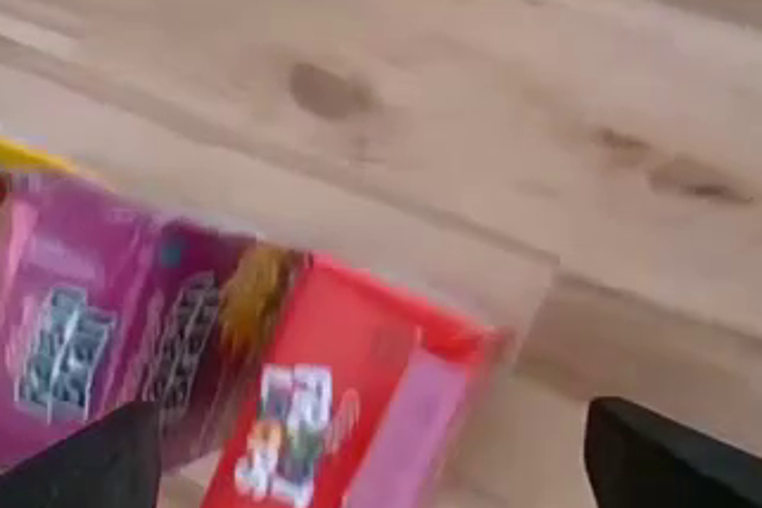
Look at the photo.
[request] The gripper needs to line up with the magenta-purple box at (93, 333); what side-to-side move does that take?
A) right by 5.8 cm
B) left by 5.8 cm
[reply] B
[request] I need the approach-axis distance from the fingertips to the magenta-purple box at (93, 333).
A) 6.1 cm
B) 23.5 cm
C) 9.6 cm
D) 15.0 cm
[reply] A
